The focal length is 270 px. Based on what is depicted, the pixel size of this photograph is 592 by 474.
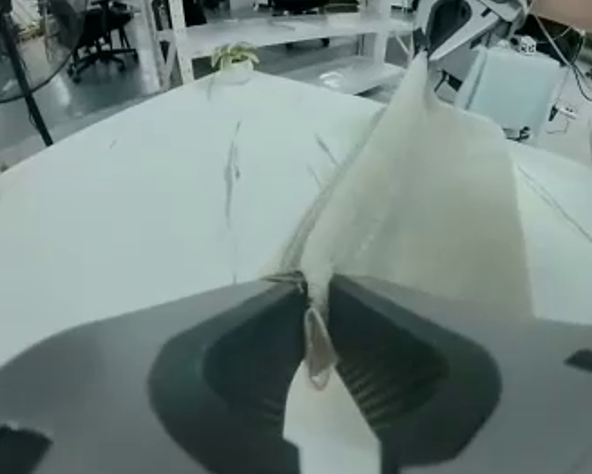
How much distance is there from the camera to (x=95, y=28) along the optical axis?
4.827ft

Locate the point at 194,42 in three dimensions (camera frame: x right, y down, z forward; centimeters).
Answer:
(-48.8, -84.7, 99.0)

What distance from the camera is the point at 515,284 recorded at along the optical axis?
0.19 m

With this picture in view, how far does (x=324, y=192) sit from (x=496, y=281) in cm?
16.9

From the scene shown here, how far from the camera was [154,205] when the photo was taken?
25.6cm

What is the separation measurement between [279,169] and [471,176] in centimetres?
21.2

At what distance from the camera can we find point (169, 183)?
0.28 metres

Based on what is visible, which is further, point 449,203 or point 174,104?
point 174,104

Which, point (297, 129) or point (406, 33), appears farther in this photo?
point (406, 33)

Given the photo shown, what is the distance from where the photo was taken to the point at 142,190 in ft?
0.88

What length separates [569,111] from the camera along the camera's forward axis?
1788 mm

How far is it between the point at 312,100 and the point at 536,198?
13.56 inches

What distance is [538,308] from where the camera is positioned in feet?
0.58

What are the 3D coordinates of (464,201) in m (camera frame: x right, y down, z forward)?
(0.154, -0.025, 0.227)

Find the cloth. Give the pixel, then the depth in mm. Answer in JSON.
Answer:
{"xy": [433, 189], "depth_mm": 243}

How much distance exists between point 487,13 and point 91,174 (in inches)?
19.83

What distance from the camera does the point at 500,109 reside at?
121.9 centimetres

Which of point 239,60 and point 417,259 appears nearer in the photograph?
point 417,259
